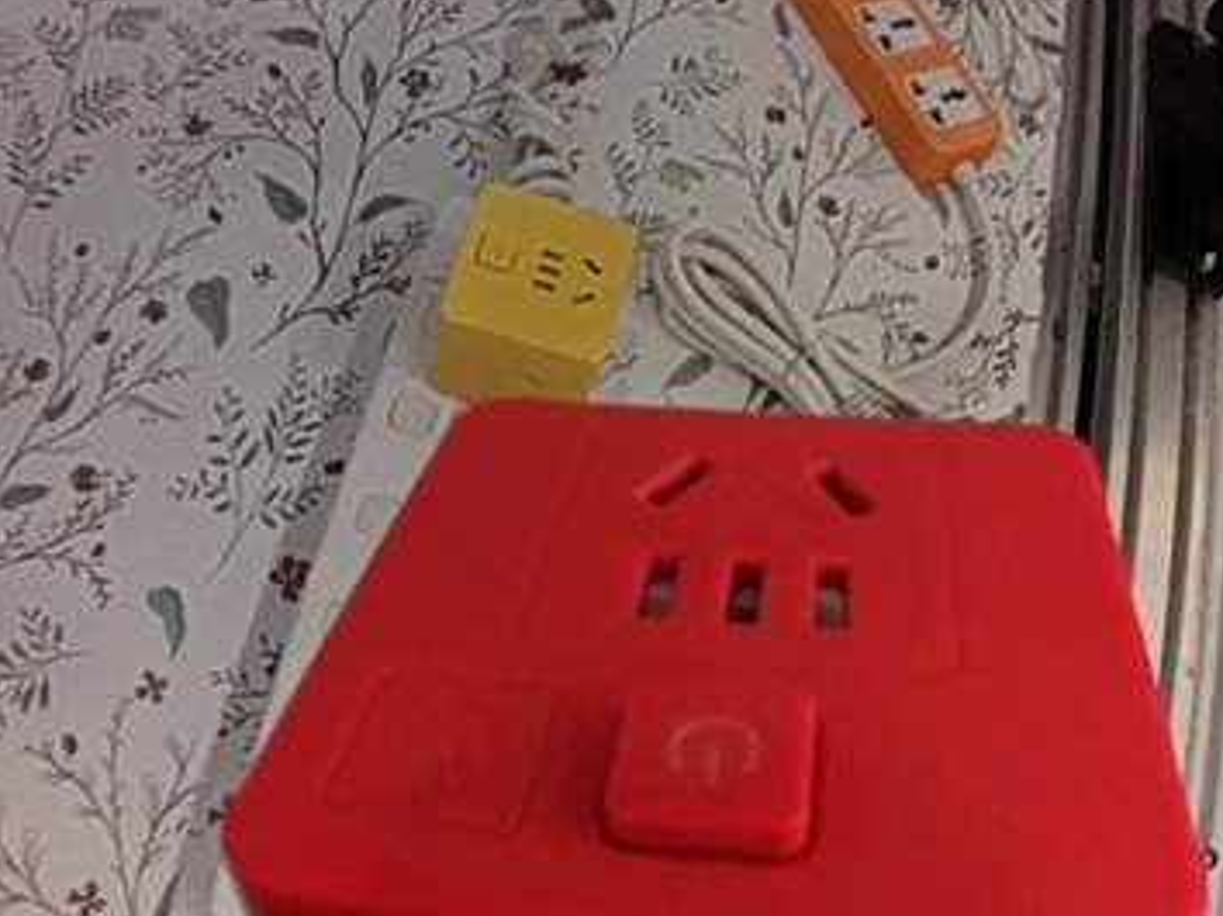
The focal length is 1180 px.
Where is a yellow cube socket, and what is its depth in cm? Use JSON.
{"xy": [544, 274], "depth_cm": 40.4}
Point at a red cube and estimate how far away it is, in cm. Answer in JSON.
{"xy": [709, 827], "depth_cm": 6.1}
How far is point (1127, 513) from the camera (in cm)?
52.6
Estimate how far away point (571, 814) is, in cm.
6.4
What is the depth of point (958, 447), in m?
0.10
